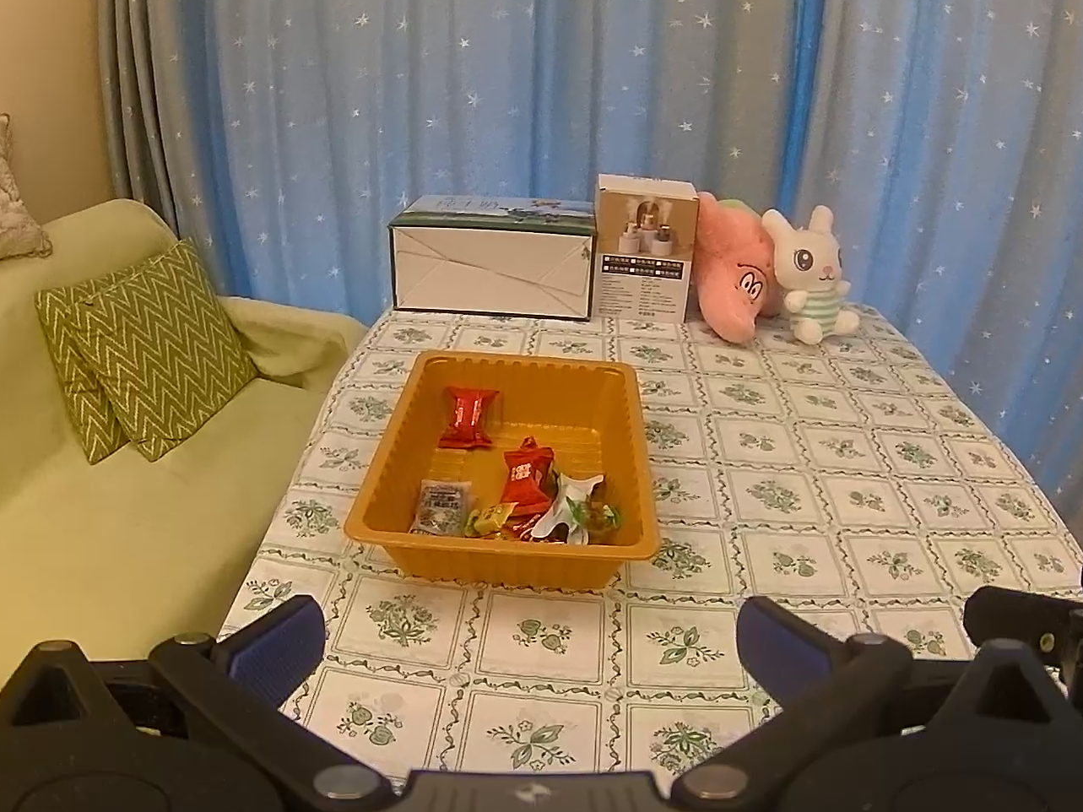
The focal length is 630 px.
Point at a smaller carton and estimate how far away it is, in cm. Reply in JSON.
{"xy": [646, 253], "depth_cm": 80.6}
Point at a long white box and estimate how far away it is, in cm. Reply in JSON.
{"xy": [494, 278], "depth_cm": 82.1}
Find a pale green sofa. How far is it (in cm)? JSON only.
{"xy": [25, 506], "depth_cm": 94.4}
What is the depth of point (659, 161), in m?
1.009
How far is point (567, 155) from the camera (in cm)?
108.0
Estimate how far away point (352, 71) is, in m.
1.063
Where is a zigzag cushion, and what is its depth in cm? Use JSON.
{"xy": [152, 346], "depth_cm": 110.1}
